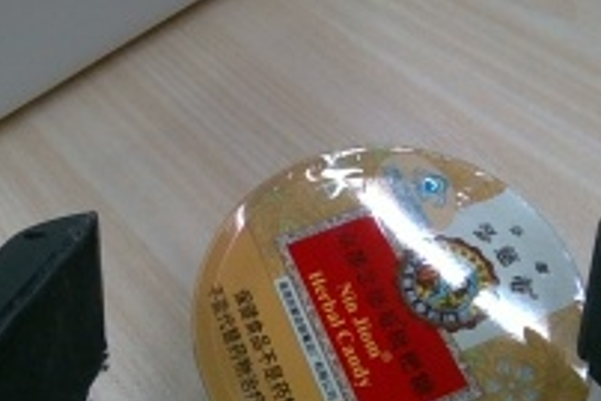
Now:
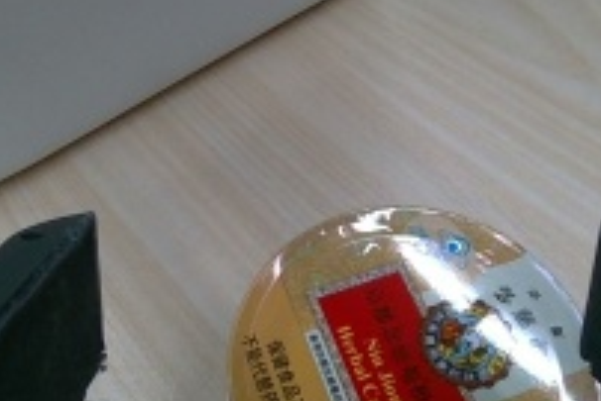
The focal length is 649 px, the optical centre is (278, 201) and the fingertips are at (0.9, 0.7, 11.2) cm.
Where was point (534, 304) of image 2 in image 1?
[516, 241]
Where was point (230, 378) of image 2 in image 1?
[195, 331]
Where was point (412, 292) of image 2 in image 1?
[386, 234]
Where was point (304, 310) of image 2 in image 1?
[273, 257]
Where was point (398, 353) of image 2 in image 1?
[373, 297]
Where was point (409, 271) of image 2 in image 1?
[383, 213]
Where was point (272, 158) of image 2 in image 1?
[240, 109]
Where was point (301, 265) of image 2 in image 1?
[269, 212]
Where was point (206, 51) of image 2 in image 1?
[169, 4]
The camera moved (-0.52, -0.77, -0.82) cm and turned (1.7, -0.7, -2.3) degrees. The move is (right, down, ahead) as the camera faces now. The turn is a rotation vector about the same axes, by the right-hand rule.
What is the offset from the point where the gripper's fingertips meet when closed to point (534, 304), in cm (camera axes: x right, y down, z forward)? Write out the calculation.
Same point in image 1: (516, 241)
Lens distortion: small
Corrected for the turn = (516, 241) rotated by (-1.7, 0.7, 2.3) degrees = (523, 270)
Disparity in y = 270 - 304 = -34 px
Pixels from centre = 270 - 201 = 69 px
Depth = (focal length * move down - pixels from centre * move ahead) / disparity = (649 * (-0.77) - 69 * (-0.82)) / (-34) = (-499.73 - (-56.58)) / (-34) = -443.15 / (-34) = 13.0 cm
Right of the camera = (x - centre x) * depth / focal length = (534 - 278) * 13.0 / 649 = 5.1 cm
Down from the camera = (y - centre y) * depth / focal length = (304 - 201) * 13.0 / 649 = 2.1 cm
From the fingertips = (right, down, depth) - fingertips = (5.1, 2.1, 13.0) - (0.9, 0.7, 11.2) = (4.2, 1.4, 1.8) cm
Would closing now pinch that exact spot? no
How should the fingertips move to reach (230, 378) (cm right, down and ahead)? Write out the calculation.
Same point in image 1: (195, 331)
Lens distortion: small
Corrected for the turn = (195, 331) rotated by (-1.7, 0.7, 2.3) degrees = (197, 348)
Disparity in x = 197 - 230 = -33 px
Pixels from centre = 197 - 278 = -81 px
Depth = (focal length * move right - pixels from centre * move ahead) / disparity = (649 * (-0.52) - (-81) * (-0.82)) / (-33) = (-337.48 - 66.42) / (-33) = -403.9 / (-33) = 12.2 cm
Right of the camera = (x - centre x) * depth / focal length = (230 - 278) * 12.2 / 649 = -0.9 cm
Down from the camera = (y - centre y) * depth / focal length = (378 - 201) * 12.2 / 649 = 3.3 cm
From the fingertips = (right, down, depth) - fingertips = (-0.9, 3.3, 12.2) - (0.9, 0.7, 11.2) = (-1.8, 2.6, 1.0) cm
Would closing now pinch that exact spot? no
